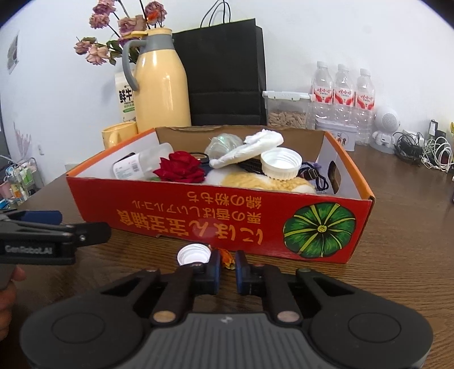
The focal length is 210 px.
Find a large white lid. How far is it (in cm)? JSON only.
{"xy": [281, 165], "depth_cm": 18.7}
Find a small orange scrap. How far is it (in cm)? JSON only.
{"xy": [227, 257], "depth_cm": 17.8}
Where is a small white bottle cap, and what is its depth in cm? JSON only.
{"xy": [193, 253], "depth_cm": 18.1}
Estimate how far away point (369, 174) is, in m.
0.332
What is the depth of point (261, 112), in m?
0.489
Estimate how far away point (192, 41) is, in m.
0.441
